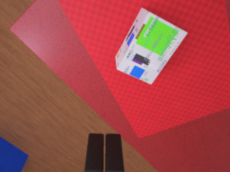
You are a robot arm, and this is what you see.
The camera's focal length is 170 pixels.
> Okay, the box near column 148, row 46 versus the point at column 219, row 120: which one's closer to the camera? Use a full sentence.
Between the box near column 148, row 46 and the point at column 219, row 120, the lens is nearest to the box near column 148, row 46.
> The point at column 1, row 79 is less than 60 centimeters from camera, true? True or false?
False.
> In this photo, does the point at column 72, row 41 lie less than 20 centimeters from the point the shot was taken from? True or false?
False.
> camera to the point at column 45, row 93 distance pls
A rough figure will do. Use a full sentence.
From where the picture was taken, the point at column 45, row 93 is about 140 centimeters away.
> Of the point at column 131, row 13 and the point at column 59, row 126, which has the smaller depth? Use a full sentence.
Of the point at column 131, row 13 and the point at column 59, row 126, the shallower in depth is the point at column 131, row 13.
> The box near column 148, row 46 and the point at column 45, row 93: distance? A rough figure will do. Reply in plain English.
Straight-line distance, the box near column 148, row 46 to the point at column 45, row 93: 124 centimeters.
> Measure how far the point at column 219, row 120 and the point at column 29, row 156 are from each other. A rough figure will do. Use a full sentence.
The distance separating the point at column 219, row 120 and the point at column 29, row 156 is roughly 186 centimeters.
